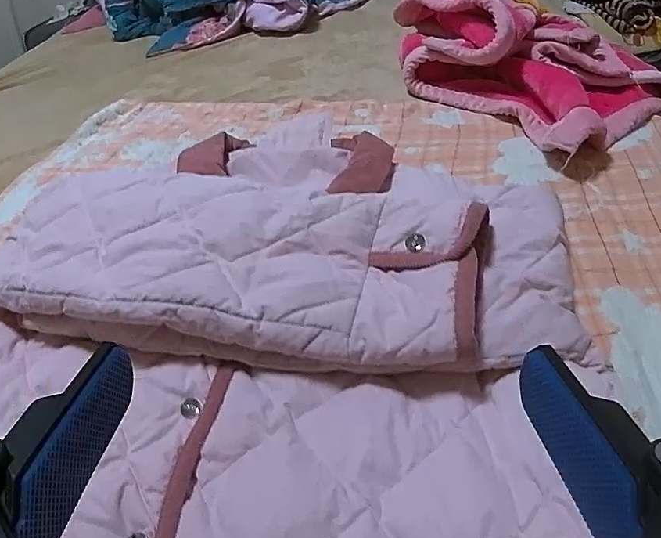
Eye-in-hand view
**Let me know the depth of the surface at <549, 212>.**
37.3 centimeters.

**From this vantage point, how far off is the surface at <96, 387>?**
9.7 centimeters.

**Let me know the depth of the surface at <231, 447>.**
26.8 centimeters.

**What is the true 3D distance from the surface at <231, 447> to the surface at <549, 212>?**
30.5 centimeters.

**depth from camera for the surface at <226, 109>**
72.4 centimeters.

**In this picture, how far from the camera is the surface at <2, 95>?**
105.1 centimeters.

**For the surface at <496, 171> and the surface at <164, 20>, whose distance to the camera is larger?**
The surface at <164, 20>.

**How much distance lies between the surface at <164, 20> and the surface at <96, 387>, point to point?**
142.7 centimeters.

